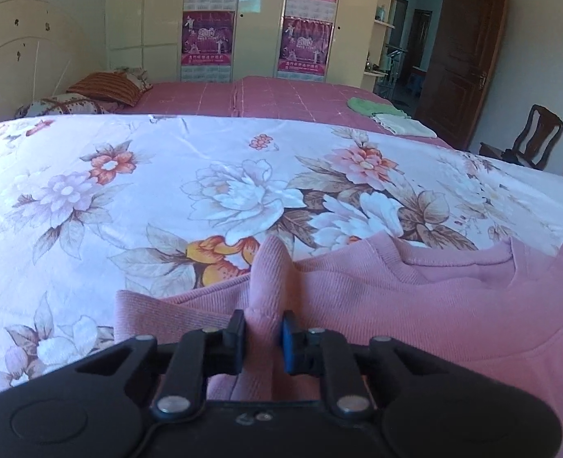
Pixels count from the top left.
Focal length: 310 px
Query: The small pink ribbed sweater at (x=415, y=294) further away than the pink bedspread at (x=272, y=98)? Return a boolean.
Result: false
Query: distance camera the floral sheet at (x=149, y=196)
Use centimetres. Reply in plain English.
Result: Looking through the camera, the floral sheet at (x=149, y=196) is about 24.7cm away.
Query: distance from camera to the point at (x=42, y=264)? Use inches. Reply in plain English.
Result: The distance from the camera to the point at (x=42, y=264) is 6.8in.
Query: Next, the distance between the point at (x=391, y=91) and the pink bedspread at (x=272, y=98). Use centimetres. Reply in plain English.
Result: The distance separating the point at (x=391, y=91) and the pink bedspread at (x=272, y=98) is roughly 351.6cm.
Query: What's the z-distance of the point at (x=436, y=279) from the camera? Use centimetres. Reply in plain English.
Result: The distance from the camera to the point at (x=436, y=279) is 21.0cm.
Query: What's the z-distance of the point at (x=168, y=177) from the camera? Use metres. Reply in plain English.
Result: Relative to the camera, the point at (x=168, y=177) sits at a depth of 0.272m.
